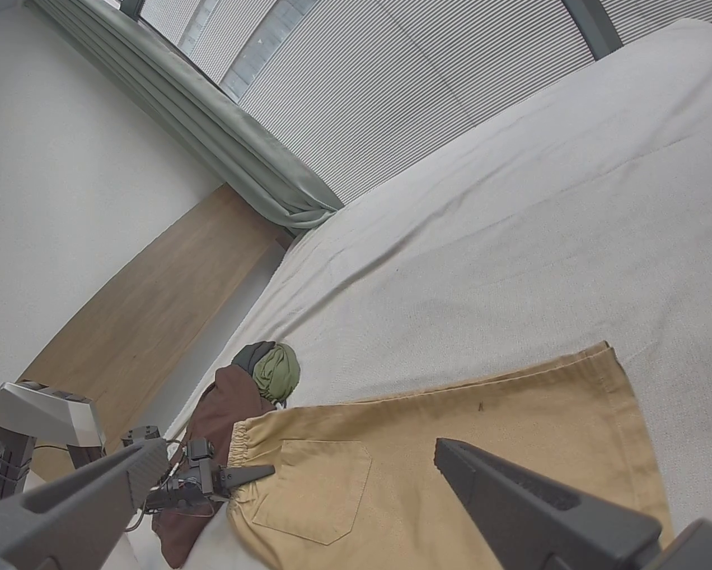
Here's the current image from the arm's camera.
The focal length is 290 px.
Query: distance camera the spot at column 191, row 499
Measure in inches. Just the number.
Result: 11.3
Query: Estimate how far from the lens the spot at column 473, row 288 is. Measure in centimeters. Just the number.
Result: 41.5
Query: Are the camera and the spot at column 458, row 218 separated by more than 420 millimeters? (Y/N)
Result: Y
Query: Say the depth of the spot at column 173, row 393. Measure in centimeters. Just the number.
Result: 85.3
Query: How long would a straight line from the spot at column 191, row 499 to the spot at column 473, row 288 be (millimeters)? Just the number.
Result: 490
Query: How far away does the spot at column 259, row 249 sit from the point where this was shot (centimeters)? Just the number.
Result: 134.0
